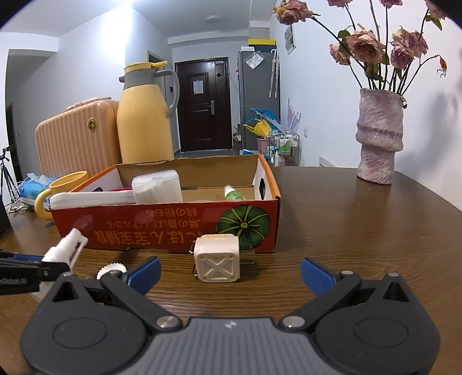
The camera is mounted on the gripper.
I'd like to know the width of the small cream cube-shaped plug. Use a full sentence. The physical width of the small cream cube-shaped plug comes out to 0.04 m.
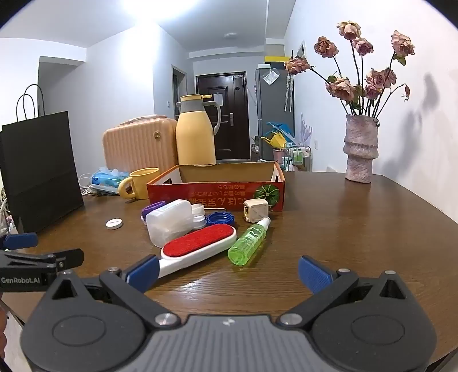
I'd like to know the width of the green spray bottle. Use a full sentence. The physical width of the green spray bottle comes out to 0.03 m.
